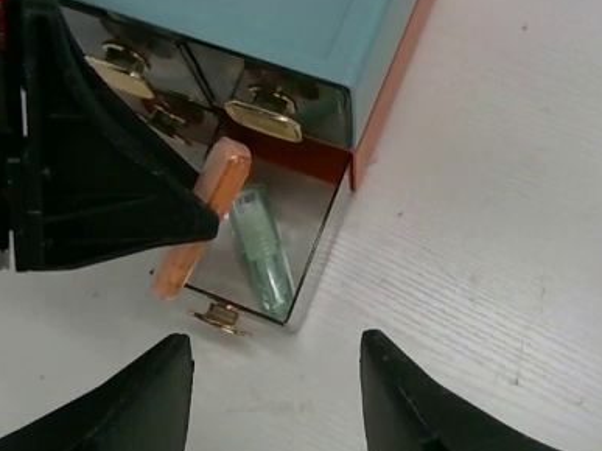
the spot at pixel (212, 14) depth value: 27.6 centimetres.
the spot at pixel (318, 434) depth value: 36.4 centimetres.
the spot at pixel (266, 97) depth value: 29.3 centimetres.
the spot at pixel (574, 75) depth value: 40.7 centimetres.
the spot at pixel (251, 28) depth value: 27.2 centimetres.
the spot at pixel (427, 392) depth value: 10.2 centimetres.
